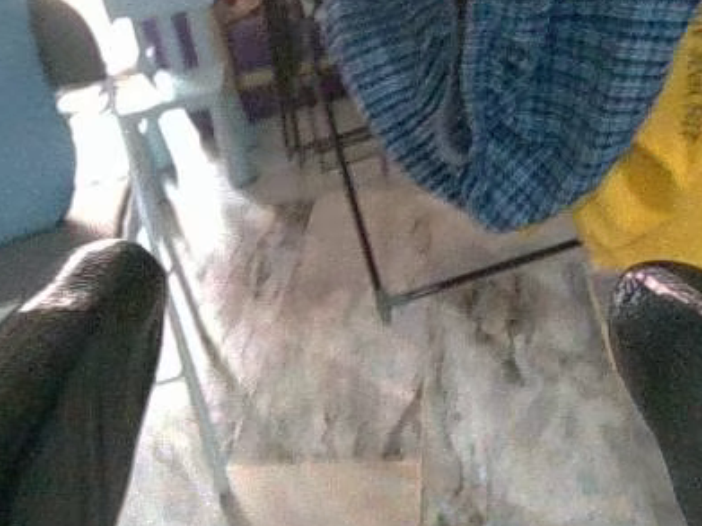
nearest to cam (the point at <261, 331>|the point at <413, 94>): the point at <413, 94>
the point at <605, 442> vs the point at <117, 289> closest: the point at <117, 289>
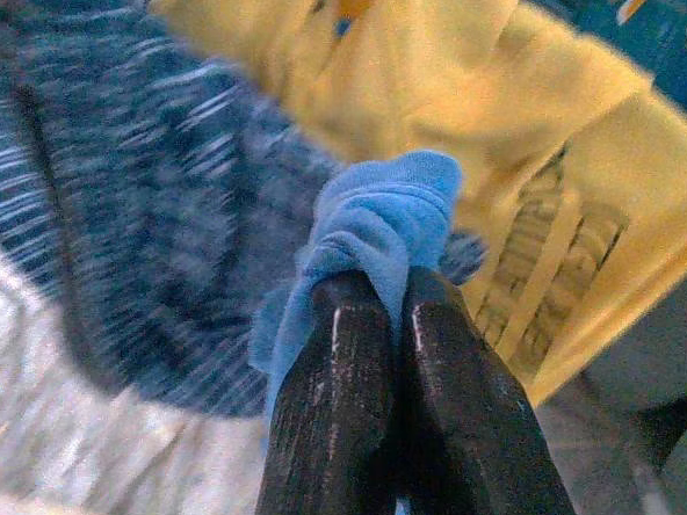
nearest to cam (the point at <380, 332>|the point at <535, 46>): the point at <380, 332>
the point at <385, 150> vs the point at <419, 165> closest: the point at <419, 165>
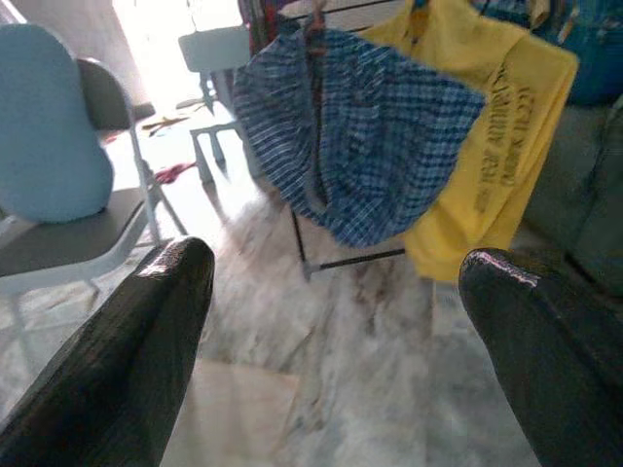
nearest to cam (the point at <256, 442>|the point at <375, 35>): the point at <375, 35>
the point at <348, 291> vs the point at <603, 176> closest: the point at <603, 176>
